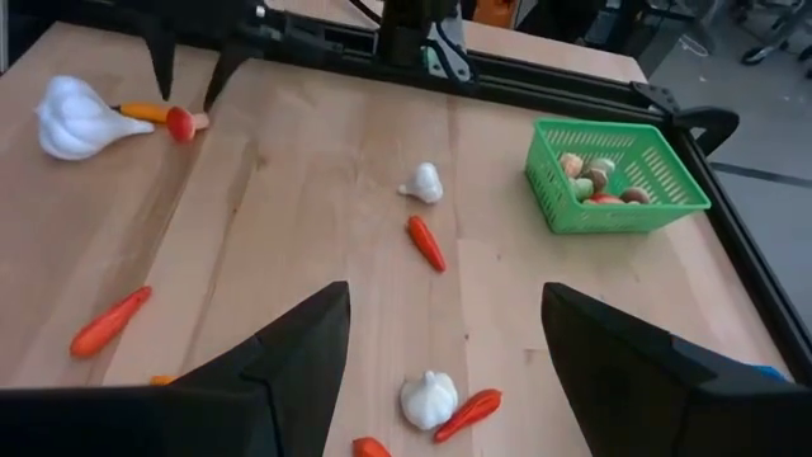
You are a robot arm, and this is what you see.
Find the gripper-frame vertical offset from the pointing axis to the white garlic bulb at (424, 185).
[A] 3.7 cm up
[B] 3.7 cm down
[B] 3.7 cm down
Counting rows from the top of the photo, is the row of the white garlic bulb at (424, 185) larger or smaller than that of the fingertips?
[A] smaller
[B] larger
[A] smaller
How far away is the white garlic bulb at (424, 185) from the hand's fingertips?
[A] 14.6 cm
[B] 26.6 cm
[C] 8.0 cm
[B] 26.6 cm
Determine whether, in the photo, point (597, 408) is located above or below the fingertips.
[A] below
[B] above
[A] below
